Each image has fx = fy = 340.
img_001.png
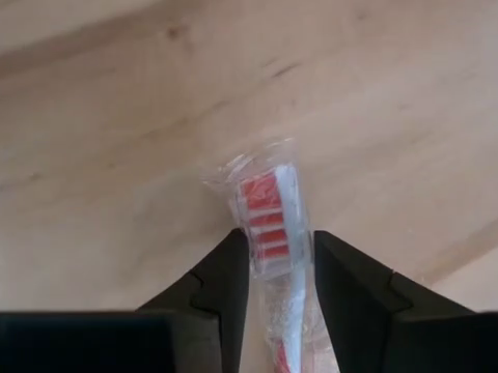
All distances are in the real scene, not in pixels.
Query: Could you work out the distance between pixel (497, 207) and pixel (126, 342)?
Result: around 16.3 centimeters
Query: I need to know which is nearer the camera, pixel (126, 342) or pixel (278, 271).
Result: pixel (126, 342)
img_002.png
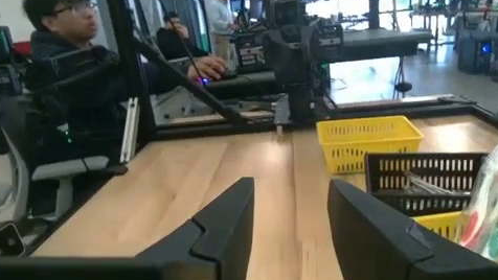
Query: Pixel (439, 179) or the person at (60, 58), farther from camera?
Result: the person at (60, 58)
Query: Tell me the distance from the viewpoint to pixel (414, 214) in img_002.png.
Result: around 36.2 centimeters
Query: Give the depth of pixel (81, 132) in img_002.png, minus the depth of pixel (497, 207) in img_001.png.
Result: 71.6 centimeters
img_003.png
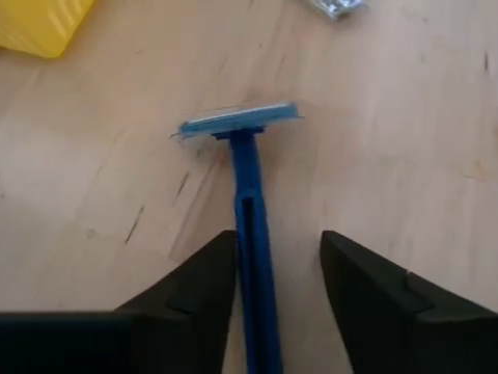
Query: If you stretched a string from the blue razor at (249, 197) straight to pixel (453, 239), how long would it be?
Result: around 6.7 centimeters
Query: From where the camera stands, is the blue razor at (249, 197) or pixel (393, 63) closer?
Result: the blue razor at (249, 197)
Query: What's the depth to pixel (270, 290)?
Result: around 10.1 centimeters
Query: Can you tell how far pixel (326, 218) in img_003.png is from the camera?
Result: around 11.1 centimeters
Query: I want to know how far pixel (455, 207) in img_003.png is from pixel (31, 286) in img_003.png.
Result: around 14.1 centimeters
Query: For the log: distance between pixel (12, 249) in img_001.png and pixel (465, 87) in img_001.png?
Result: around 16.0 centimeters
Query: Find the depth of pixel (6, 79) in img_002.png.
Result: around 72.3 centimeters
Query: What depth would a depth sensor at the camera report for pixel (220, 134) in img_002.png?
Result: around 79.2 centimeters
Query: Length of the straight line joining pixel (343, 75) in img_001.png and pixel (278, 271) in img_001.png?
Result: around 6.9 centimeters
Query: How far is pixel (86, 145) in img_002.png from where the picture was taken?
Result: around 83.7 centimeters
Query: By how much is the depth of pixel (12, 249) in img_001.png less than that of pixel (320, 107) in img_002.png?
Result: 69.1 centimeters
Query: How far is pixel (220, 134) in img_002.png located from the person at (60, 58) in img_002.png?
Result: around 41.6 centimeters
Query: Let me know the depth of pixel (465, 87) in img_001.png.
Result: around 12.5 centimeters
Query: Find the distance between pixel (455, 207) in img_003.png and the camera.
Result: around 11.1 centimeters
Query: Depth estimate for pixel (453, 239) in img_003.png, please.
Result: around 10.7 centimeters
